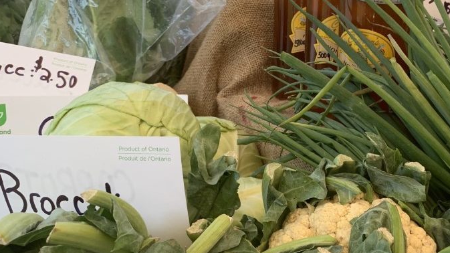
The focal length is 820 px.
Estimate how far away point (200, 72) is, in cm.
110.2
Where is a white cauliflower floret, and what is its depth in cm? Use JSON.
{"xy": [342, 229], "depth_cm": 69.5}
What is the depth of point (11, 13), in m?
1.110
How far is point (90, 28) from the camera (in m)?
1.074
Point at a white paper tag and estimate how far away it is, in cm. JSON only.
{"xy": [61, 178], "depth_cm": 68.5}
